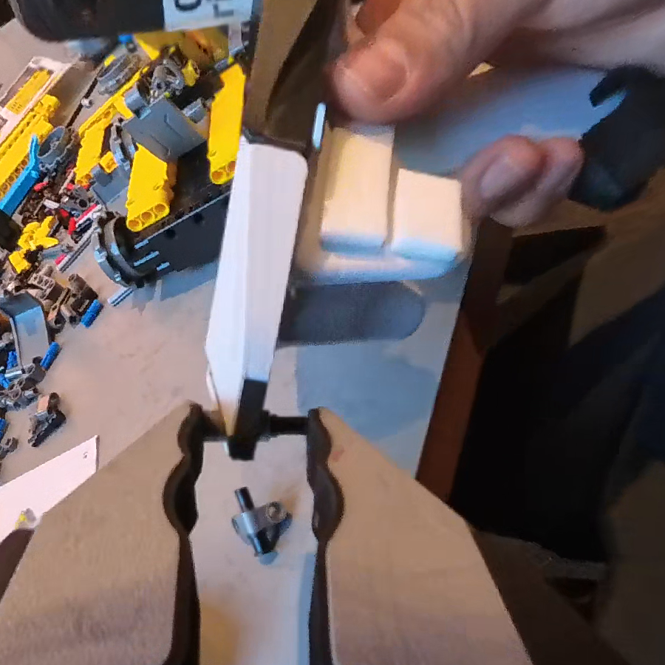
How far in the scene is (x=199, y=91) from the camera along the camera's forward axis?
0.312 metres

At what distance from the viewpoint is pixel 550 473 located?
31.0 cm

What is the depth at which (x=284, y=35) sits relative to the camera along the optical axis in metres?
0.144

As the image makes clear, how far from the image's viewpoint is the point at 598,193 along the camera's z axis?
20.8cm

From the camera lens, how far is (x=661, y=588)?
0.239m

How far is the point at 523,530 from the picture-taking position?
33.3cm

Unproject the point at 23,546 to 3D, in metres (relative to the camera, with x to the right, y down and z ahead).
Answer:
(-0.047, 0.033, 0.080)

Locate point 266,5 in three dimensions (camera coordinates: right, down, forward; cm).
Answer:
(-1.6, -6.6, 14.6)

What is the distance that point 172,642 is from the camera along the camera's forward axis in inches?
2.61

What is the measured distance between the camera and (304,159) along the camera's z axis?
0.458 ft

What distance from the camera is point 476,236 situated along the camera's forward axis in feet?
0.788
